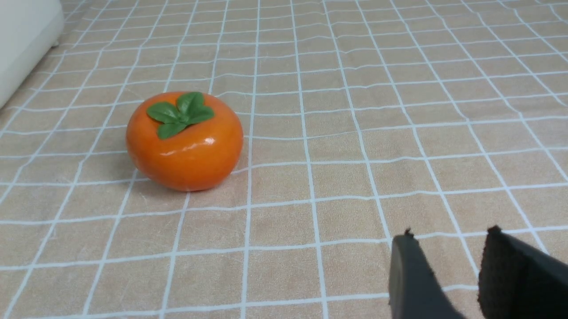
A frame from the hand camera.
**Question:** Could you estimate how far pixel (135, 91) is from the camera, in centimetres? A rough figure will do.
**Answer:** The camera is 44 cm from pixel (135, 91).

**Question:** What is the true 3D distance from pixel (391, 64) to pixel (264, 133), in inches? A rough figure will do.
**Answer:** The distance is about 7 in.

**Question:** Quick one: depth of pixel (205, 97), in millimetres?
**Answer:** Estimated at 317 mm.

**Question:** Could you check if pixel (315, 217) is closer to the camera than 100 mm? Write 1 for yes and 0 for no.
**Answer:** 0

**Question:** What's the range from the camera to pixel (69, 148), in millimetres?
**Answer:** I'd say 372 mm.

